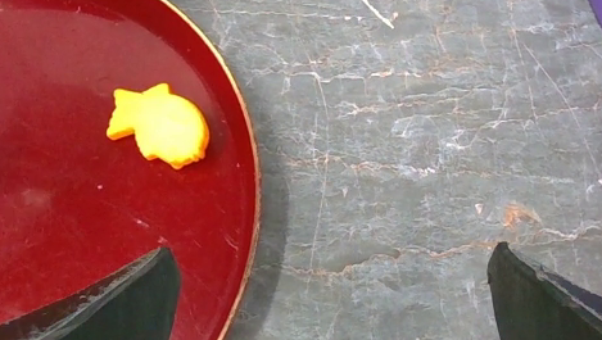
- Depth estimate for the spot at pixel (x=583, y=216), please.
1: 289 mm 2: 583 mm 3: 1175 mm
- 1: 289 mm
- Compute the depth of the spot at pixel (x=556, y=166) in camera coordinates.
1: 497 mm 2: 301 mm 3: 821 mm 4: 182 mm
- 2: 301 mm
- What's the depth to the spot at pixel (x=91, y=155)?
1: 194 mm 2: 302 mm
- 2: 302 mm
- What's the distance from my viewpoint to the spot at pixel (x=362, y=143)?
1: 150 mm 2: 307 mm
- 2: 307 mm
